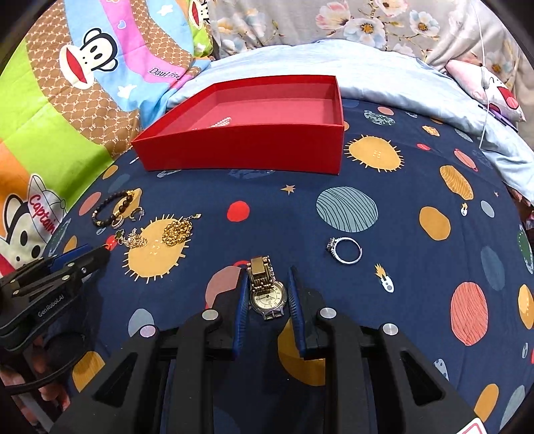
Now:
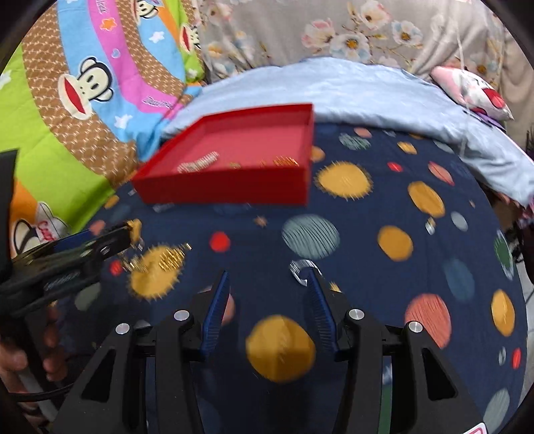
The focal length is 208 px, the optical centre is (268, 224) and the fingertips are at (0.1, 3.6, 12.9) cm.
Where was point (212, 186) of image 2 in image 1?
[230, 146]
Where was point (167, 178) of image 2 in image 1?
[175, 137]
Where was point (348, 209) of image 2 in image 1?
[384, 183]
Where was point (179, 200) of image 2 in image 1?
[188, 165]
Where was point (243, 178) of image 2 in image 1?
[267, 137]
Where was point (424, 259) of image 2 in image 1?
[463, 245]
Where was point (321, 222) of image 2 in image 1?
[358, 195]
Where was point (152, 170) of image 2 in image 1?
[157, 133]
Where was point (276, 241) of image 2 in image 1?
[307, 211]
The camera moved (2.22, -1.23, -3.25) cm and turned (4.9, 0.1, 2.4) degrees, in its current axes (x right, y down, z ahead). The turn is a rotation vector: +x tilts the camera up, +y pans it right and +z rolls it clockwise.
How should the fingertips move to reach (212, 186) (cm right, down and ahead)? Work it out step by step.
In image 1: (230, 146)
Lens distortion: too large to triangulate
Depth by eye ≈ 21.8 cm
Right of the camera ≈ -6.1 cm
Down from the camera ≈ -4.2 cm
Offset = (right, down, depth) - fingertips = (-6.1, -4.2, 21.8) - (0.1, 3.6, 12.9) = (-6.2, -7.8, 8.9) cm
If I closed now, would that point be between the fingertips? no
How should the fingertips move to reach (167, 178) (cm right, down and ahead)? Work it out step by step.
In image 1: (175, 137)
Lens distortion: too large to triangulate
Depth by eye ≈ 22.2 cm
Right of the camera ≈ -12.0 cm
Down from the camera ≈ -5.6 cm
Offset = (right, down, depth) - fingertips = (-12.0, -5.6, 22.2) - (0.1, 3.6, 12.9) = (-12.1, -9.2, 9.3) cm
If I closed now, would that point be between the fingertips? no
